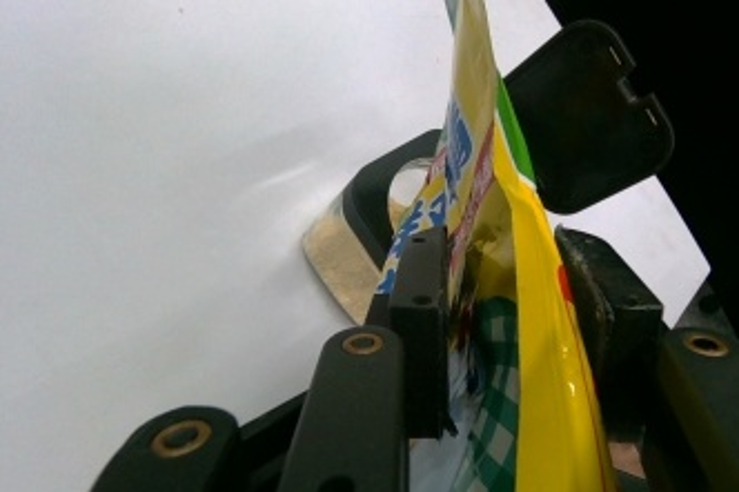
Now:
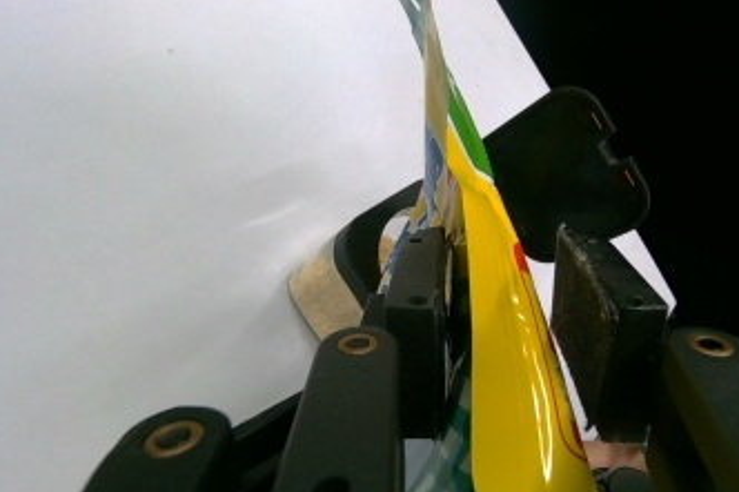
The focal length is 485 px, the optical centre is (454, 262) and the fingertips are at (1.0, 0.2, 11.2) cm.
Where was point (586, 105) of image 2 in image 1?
[604, 39]
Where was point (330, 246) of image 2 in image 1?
[340, 203]
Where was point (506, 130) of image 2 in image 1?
[520, 72]
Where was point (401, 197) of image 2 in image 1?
[413, 146]
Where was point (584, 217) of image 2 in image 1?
[603, 162]
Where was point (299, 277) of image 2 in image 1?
[313, 236]
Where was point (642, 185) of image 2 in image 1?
[665, 124]
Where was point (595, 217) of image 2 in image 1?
[615, 161]
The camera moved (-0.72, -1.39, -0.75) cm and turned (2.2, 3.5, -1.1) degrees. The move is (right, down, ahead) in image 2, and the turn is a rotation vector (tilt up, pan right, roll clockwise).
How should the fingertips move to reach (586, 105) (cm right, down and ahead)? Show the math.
Same point in image 1: (604, 39)
Lens distortion: small
With the camera's turn undone = (604, 39) rotated by (-2.2, -3.5, 1.1) degrees = (574, 67)
Disparity in y = 67 - 105 = -38 px
Pixels from centre = 67 - 262 = -195 px
Depth = (focal length * move down - pixels from centre * move ahead) / disparity = (485 * (-1.39) - (-195) * (-0.75)) / (-38) = (-674.15 - 146.25) / (-38) = -820.4 / (-38) = 21.6 cm
Right of the camera = (x - centre x) * depth / focal length = (586 - 454) * 21.6 / 485 = 5.9 cm
Down from the camera = (y - centre y) * depth / focal length = (105 - 262) * 21.6 / 485 = -7.0 cm
From the fingertips = (right, down, depth) - fingertips = (5.9, -7.0, 21.6) - (1.0, 0.2, 11.2) = (4.9, -7.2, 10.4) cm
Between the fingers? no
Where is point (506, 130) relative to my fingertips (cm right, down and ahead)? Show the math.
Same point in image 1: (520, 72)
Lens distortion: small
With the camera's turn undone = (520, 72) rotated by (-2.2, -3.5, 1.1) degrees = (493, 95)
Disparity in y = 95 - 130 = -35 px
Pixels from centre = 95 - 262 = -167 px
Depth = (focal length * move down - pixels from centre * move ahead) / disparity = (485 * (-1.39) - (-167) * (-0.75)) / (-35) = (-674.15 - 125.25) / (-35) = -799.4 / (-35) = 22.8 cm
Right of the camera = (x - centre x) * depth / focal length = (506 - 454) * 22.8 / 485 = 2.4 cm
Down from the camera = (y - centre y) * depth / focal length = (130 - 262) * 22.8 / 485 = -6.2 cm
From the fingertips = (right, down, depth) - fingertips = (2.4, -6.2, 22.8) - (1.0, 0.2, 11.2) = (1.4, -6.4, 11.6) cm
Between the fingers? no
